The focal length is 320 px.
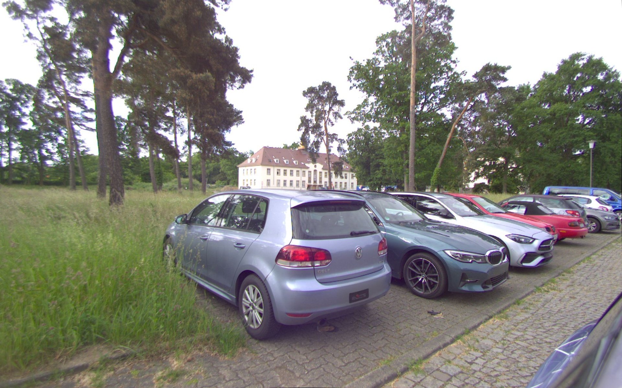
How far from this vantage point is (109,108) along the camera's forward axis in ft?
35.6

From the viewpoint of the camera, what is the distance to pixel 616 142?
5430 cm

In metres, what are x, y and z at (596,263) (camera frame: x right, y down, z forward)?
(6.49, 1.57, 7.19)

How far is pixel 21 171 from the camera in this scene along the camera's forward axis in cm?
7756

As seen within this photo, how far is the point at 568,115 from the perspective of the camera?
5578cm

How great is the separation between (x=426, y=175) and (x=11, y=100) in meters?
94.5

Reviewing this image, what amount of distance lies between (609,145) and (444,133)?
28431mm

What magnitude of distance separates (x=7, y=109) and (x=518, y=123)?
106 meters

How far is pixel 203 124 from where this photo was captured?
8.23 m

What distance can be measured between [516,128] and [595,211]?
49.3m

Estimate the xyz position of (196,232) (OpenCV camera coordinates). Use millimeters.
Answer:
(-1536, 574, 4493)

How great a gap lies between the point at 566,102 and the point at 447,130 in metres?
22.3

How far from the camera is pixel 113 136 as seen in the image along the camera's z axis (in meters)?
11.0

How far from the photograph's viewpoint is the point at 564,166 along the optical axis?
5690 cm

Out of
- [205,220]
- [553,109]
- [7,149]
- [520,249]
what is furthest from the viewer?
[7,149]

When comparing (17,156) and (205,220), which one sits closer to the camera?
(205,220)

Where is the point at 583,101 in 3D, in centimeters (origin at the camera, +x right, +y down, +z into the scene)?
(4829, -1496, 5621)

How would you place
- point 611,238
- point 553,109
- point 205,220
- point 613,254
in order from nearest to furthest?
point 205,220, point 613,254, point 611,238, point 553,109

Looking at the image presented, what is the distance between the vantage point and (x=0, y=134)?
7090 cm

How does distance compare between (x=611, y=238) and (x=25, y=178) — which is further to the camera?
(x=25, y=178)

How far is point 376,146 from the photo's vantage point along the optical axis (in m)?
78.8

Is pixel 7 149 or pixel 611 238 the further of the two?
pixel 7 149

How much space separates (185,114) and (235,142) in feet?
140
